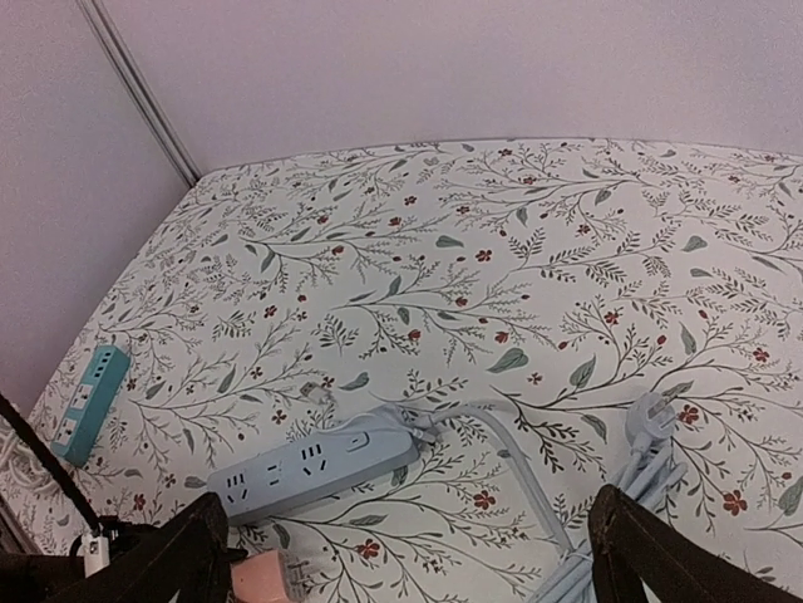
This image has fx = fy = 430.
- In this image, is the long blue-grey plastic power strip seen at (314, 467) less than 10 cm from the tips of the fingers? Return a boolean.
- False
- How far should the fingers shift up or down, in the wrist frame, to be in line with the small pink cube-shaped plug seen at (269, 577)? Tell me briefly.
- Jog 18.2 cm down.
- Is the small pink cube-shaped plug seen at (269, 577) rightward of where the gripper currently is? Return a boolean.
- False
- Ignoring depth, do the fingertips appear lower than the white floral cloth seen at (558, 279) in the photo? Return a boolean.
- True.
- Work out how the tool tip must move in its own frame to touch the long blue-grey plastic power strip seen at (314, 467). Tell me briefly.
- Move 6.5 cm left, 14.6 cm down and 15.1 cm forward.
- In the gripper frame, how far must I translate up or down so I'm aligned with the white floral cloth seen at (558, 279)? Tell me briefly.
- The gripper should go 5.3 cm down.
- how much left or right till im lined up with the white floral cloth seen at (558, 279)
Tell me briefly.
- 14.3 cm right.
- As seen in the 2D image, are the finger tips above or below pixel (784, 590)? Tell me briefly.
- In the 2D image, the finger tips are above pixel (784, 590).
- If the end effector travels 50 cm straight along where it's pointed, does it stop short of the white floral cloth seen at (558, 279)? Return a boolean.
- False
